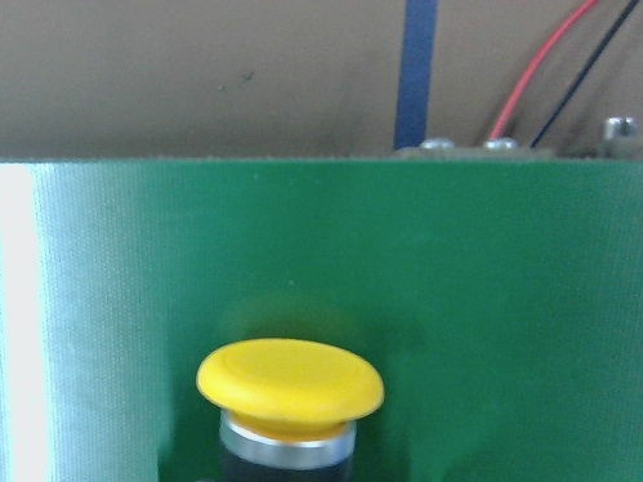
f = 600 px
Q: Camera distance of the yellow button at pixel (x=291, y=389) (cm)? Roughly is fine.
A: 13 cm
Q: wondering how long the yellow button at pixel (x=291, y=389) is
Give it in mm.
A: 41 mm
